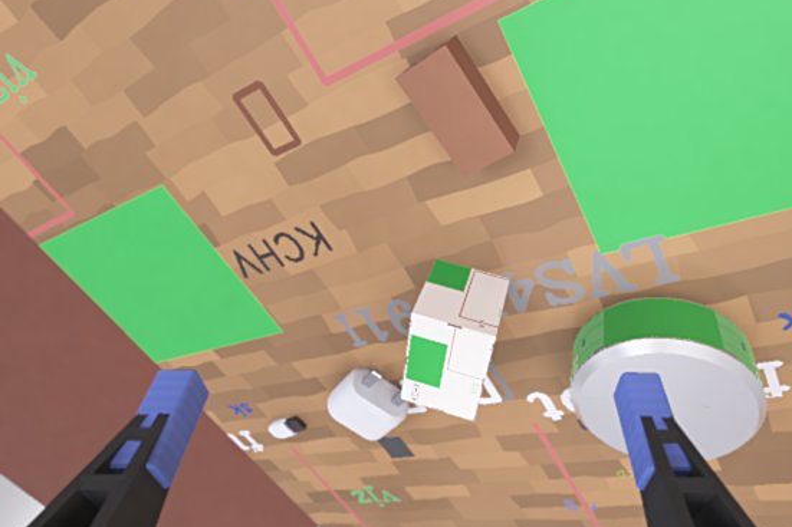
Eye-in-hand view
Where does the plug at (288, 427) sit laterally compared with the fingertips? Answer: In the left-right direction, the plug at (288, 427) is displaced from the claw by 11.7 cm left.
In the left-right direction, how far is the box at (453, 338) from the fingers? Answer: For the fingers to line up with the box at (453, 338), the hand should shift 0.8 cm right.
Which is closer, the can at (686, 365) or the plug at (368, 404), to the gripper fingertips? Answer: Given the can at (686, 365) and the plug at (368, 404), the closer one to the gripper is the can.
How far away along the pointing direction is the box at (453, 338) from the gripper fingertips? Answer: Counting only the direction the gripper points, the box at (453, 338) is ahead of the jaw tips by 7.8 cm.
need to line the fingers up with the block at (459, 106), which way, left or right? Answer: In this image, the block at (459, 106) sits on the gripper's right.
remaining gripper advance to the block at (459, 106)? Answer: The block at (459, 106) lies ahead of the gripper tips, along the gripper axis, by 11.5 cm.
How far forward, along the gripper's axis, is the plug at (288, 427) from the tips of the jaws? Answer: Ignoring sideways offset, the plug at (288, 427) is ahead of the fingertips along the approach axis by 12.5 cm.
